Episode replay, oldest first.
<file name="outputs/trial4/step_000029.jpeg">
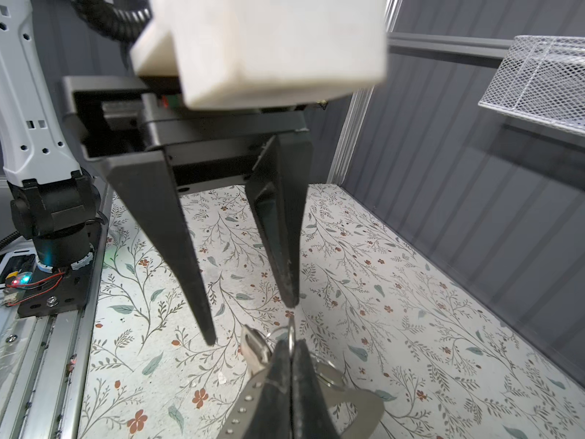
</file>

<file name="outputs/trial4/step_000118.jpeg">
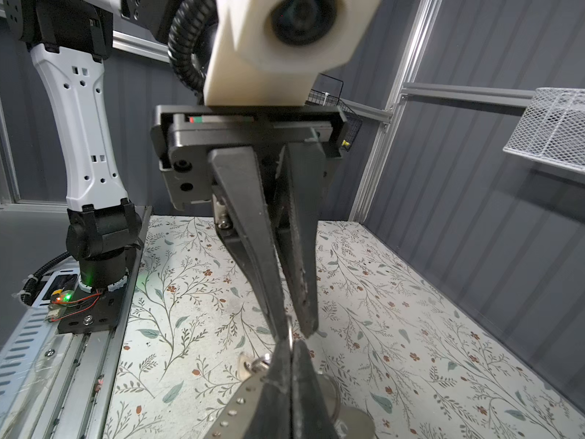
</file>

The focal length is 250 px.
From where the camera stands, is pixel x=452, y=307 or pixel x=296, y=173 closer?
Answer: Pixel x=296, y=173 is closer to the camera.
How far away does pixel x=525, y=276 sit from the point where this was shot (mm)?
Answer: About 533 mm.
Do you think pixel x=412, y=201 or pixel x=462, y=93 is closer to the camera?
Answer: Pixel x=462, y=93 is closest.
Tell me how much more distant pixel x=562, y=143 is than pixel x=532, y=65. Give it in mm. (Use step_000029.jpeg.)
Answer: It's 59 mm deeper.
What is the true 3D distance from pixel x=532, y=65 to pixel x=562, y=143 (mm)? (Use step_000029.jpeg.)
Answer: roughly 161 mm
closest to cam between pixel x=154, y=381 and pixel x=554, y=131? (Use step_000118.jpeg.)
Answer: Pixel x=154, y=381 is nearer the lens.
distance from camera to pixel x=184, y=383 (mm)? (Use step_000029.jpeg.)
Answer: 307 mm from the camera.
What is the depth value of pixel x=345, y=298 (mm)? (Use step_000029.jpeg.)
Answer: It's 480 mm away.
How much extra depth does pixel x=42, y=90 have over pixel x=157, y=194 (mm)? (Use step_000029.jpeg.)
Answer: Around 204 mm, I think.
